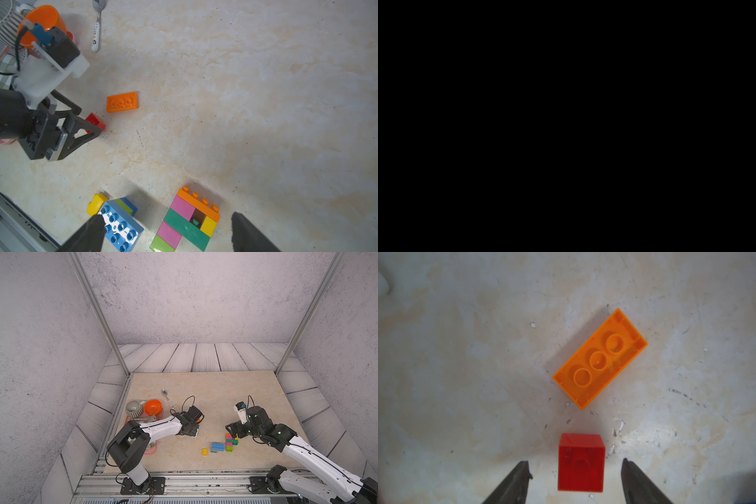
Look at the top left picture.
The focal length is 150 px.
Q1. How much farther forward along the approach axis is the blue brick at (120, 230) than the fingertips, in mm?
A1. 55

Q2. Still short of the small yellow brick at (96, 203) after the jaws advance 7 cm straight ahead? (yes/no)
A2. Yes

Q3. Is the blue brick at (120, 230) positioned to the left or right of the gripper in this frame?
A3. left

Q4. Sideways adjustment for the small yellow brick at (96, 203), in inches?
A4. left 4.8

